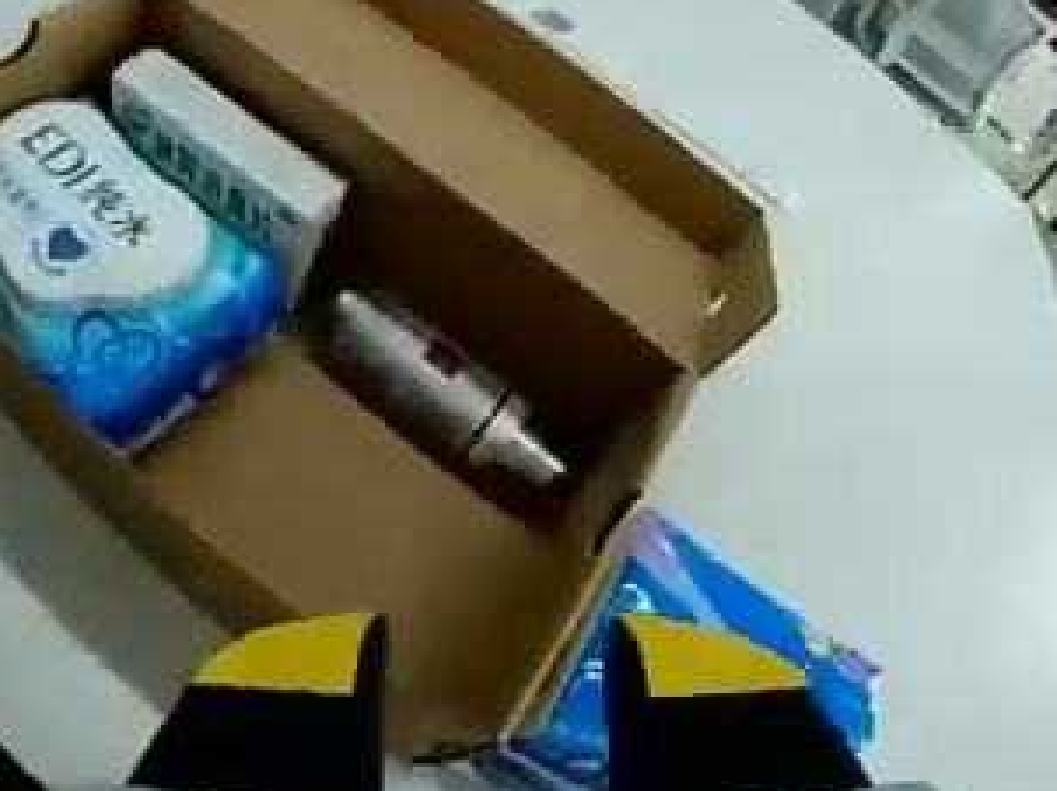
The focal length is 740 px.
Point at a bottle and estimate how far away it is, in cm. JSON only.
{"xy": [418, 372], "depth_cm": 29.4}
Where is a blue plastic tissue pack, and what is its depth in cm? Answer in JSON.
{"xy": [558, 764], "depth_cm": 19.8}
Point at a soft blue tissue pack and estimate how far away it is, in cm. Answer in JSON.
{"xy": [127, 295], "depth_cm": 23.2}
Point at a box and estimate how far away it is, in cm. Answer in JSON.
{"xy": [418, 92], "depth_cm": 36.5}
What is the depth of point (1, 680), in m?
0.189
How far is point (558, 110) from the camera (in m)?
0.400
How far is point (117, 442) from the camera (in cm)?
22.3
